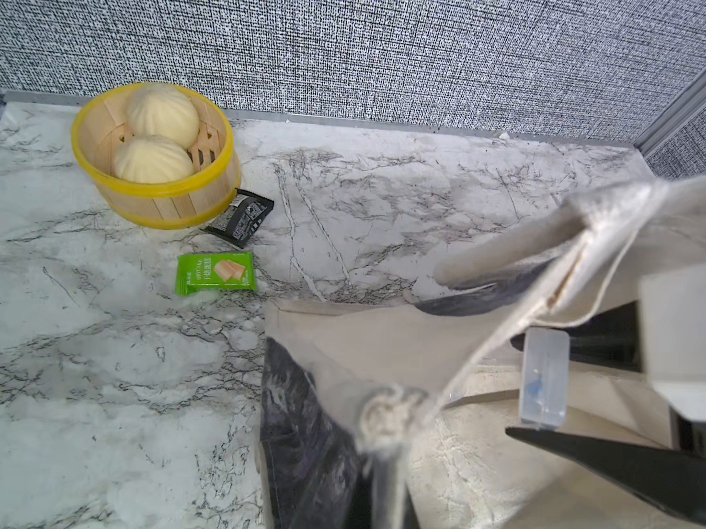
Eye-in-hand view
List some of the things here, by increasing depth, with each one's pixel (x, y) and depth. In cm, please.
1. white steamed bun: [151, 159]; 33.9 cm
2. green snack packet: [230, 270]; 36.5 cm
3. white steamed bun: [163, 109]; 36.6 cm
4. bamboo steamer basket: [98, 129]; 36.7 cm
5. black snack packet: [236, 224]; 38.4 cm

